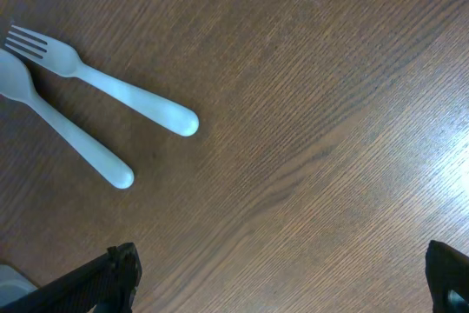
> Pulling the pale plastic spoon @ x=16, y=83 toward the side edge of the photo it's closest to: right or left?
Left.
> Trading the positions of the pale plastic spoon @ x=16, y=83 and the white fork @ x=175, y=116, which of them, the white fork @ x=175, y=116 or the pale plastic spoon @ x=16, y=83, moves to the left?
The white fork.
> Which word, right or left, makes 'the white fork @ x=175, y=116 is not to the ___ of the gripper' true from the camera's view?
Right.
